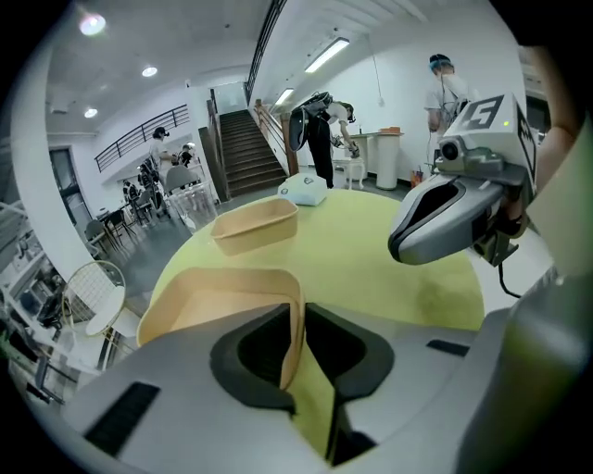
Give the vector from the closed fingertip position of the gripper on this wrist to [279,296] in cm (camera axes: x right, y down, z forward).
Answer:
(-2.7, 1.4, 3.9)

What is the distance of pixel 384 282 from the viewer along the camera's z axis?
0.15 metres

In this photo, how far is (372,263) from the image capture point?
0.602 ft

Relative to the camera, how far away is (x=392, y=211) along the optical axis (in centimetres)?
30.2

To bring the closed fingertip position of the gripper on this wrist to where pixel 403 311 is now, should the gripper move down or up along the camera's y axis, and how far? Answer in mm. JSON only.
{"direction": "down", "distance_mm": 27}

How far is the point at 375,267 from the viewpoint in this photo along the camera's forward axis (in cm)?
17.7

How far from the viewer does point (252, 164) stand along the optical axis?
284.2cm

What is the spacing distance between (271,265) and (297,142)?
144.7cm

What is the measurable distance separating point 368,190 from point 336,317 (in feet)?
6.75

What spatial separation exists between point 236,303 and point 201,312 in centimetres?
5.1

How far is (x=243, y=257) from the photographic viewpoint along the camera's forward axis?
9.22 inches

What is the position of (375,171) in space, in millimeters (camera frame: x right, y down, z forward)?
(1342, -1101, 2066)

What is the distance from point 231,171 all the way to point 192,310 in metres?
3.23

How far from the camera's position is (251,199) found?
7.275 feet

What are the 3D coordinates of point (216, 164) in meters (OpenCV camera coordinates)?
(-1.348, -1.218, 2.017)

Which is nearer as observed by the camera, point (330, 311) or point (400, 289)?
point (330, 311)

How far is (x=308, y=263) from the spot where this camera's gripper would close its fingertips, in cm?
9.5

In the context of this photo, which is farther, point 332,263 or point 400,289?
point 332,263

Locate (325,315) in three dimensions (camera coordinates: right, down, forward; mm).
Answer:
(18, 48, 78)

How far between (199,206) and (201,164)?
2.39 metres

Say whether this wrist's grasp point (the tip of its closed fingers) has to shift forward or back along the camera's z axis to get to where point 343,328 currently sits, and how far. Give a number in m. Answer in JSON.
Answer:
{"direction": "back", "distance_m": 0.048}

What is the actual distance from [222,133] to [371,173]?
4.19 m

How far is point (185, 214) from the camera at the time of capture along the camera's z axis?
0.23 m

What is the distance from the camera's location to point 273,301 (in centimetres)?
14.7

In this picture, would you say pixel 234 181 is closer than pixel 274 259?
No

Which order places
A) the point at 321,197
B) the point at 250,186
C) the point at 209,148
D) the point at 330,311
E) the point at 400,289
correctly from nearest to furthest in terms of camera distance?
the point at 330,311 → the point at 400,289 → the point at 321,197 → the point at 209,148 → the point at 250,186

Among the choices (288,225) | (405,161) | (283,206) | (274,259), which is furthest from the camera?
(405,161)
